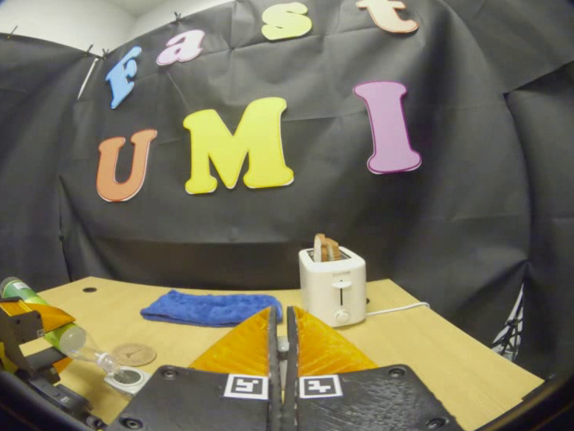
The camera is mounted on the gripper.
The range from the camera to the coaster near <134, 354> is 35 centimeters.
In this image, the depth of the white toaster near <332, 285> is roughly 47 centimeters.
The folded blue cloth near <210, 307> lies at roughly 59 centimeters from the camera.
